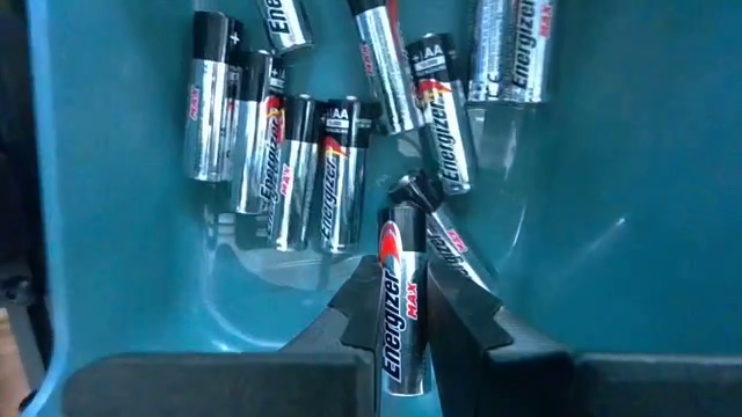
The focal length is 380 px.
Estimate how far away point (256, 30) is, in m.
0.120
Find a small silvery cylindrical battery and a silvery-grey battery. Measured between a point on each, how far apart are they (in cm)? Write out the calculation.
Small silvery cylindrical battery: at (299, 146), depth ≈ 12.0 cm
Silvery-grey battery: at (383, 44), depth ≈ 11.4 cm
Offset in the image plane ≈ 4.0 cm
Depth offset = 12.0 − 11.4 = 0.6 cm
Total distance = √(offset in the image plane² + depth offset²) = √(4.0² + 0.6²) = 4.0 cm
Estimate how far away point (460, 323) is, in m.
0.071
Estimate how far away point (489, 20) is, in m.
0.115
